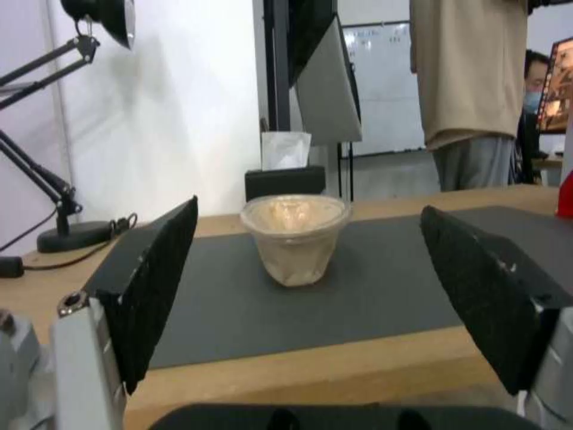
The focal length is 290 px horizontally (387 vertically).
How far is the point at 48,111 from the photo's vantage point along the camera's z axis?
77.2 cm

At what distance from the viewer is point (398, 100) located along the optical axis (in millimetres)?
2881

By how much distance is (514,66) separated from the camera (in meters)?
1.053

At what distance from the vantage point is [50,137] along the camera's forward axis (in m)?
0.776

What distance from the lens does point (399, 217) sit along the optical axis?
2.164ft

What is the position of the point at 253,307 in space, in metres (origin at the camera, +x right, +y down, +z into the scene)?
(-0.039, 0.080, 0.345)

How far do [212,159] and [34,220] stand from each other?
1.626 feet

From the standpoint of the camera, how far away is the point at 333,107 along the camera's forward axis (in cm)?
188.4

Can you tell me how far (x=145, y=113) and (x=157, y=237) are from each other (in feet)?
2.750

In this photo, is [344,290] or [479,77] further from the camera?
[479,77]

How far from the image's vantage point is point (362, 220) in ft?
2.133

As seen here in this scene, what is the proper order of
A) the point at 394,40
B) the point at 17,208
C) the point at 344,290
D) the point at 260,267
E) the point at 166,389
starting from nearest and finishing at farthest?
the point at 166,389 → the point at 344,290 → the point at 260,267 → the point at 17,208 → the point at 394,40

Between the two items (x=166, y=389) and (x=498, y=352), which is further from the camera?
(x=166, y=389)

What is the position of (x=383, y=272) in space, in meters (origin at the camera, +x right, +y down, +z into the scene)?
(0.136, 0.057, 0.405)

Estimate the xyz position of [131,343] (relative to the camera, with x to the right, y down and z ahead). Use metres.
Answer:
(-0.043, 0.026, 0.079)

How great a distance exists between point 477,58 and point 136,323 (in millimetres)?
1332

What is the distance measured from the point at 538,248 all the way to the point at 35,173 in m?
0.965

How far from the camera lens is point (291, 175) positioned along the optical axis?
70.9 cm

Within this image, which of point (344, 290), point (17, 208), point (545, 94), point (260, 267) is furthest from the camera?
point (545, 94)

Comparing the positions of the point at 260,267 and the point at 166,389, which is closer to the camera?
the point at 166,389

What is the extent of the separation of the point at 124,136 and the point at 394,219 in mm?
746

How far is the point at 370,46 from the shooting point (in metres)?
2.811

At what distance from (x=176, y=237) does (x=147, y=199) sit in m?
0.825
